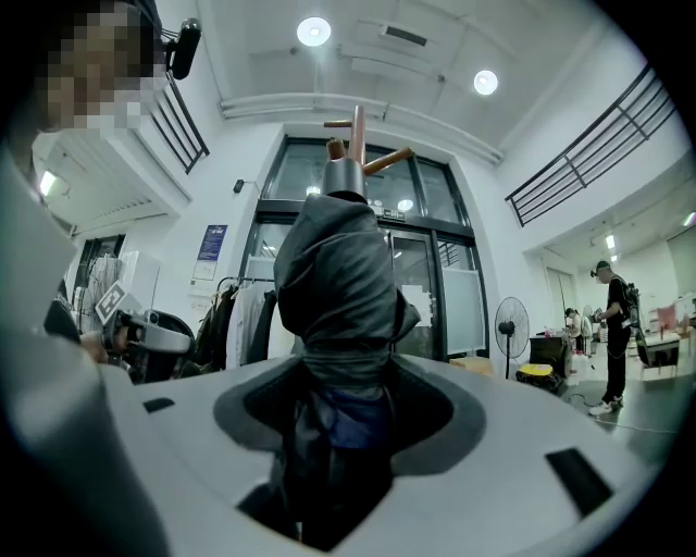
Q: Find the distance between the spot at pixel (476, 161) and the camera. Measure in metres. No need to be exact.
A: 2.79 m
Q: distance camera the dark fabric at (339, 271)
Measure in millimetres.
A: 96 mm
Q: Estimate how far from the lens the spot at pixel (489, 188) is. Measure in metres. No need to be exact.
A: 2.54 m
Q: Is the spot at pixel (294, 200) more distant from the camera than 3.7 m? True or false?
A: false
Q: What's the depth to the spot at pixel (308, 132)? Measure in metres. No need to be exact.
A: 2.45 m
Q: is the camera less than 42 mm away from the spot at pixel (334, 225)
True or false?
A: false
